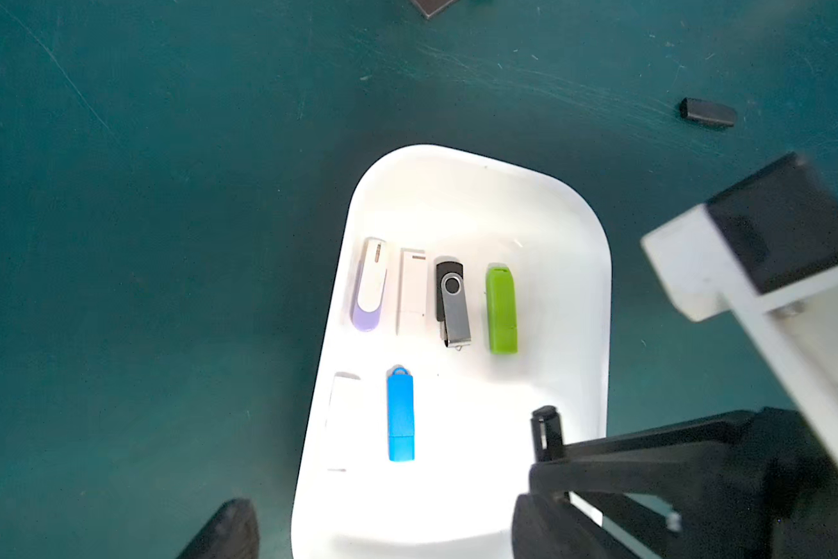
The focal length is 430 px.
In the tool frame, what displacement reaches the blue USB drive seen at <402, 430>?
Right by 0.3 in, down by 5.4 in, forward by 5.3 in.
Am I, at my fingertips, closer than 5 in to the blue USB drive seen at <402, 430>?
No.
